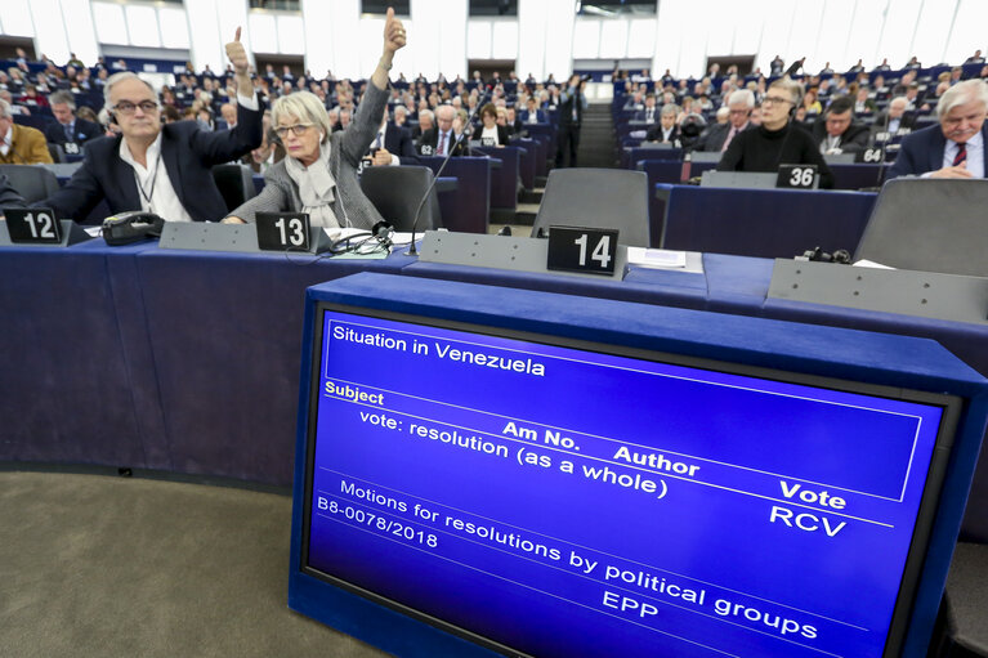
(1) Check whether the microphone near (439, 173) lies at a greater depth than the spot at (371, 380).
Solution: Yes
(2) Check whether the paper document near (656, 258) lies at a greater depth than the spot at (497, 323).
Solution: Yes
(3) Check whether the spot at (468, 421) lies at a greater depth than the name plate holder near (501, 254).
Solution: No
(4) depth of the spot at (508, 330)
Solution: 1.12 m
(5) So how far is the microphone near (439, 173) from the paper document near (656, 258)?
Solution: 0.67 m
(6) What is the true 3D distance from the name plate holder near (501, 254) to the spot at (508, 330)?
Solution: 0.48 m
